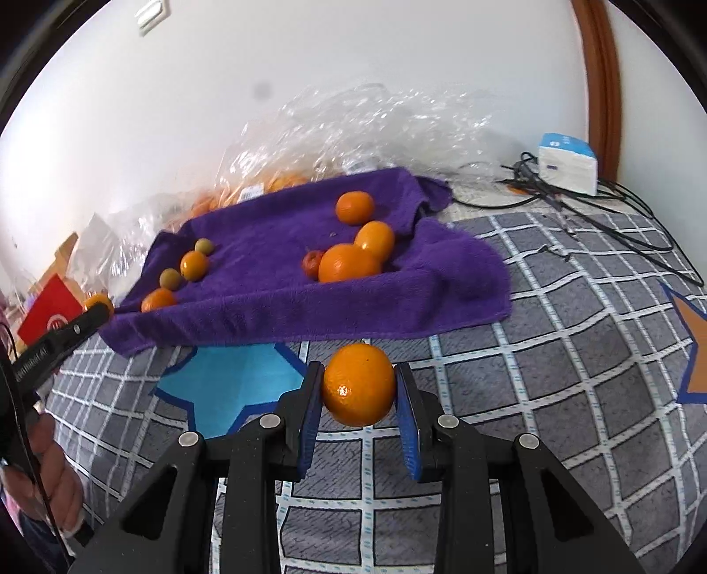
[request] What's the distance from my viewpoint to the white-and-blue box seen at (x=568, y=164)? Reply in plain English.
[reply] It's about 24.3 cm away.
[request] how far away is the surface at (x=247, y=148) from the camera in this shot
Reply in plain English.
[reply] About 37.5 cm.
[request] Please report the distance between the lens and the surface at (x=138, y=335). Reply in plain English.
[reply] Close to 20.3 cm.
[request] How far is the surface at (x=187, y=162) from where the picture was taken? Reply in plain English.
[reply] 43.1 cm from the camera.
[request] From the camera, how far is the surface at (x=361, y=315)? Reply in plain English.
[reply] I'd say 16.8 cm.
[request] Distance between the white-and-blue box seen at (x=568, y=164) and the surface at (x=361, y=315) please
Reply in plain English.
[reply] They're about 34.0 cm apart.
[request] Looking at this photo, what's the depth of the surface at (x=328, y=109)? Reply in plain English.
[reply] The camera is 35.2 cm from the surface at (x=328, y=109).
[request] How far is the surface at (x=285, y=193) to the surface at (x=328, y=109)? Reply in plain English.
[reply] I'd say 17.5 cm.
